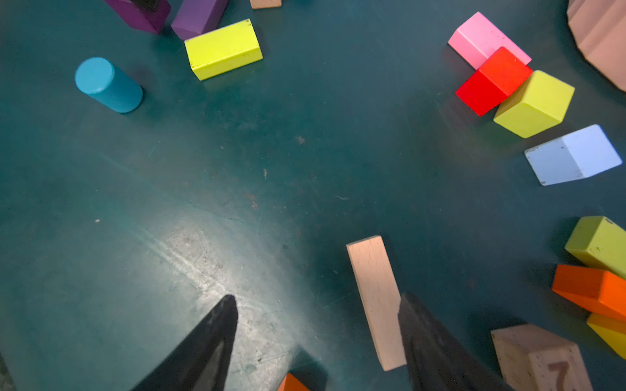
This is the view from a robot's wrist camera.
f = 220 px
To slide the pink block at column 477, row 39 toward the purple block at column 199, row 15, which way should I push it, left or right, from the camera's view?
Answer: left
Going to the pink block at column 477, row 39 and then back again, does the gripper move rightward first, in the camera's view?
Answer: yes
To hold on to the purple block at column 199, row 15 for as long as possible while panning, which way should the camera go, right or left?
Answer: left
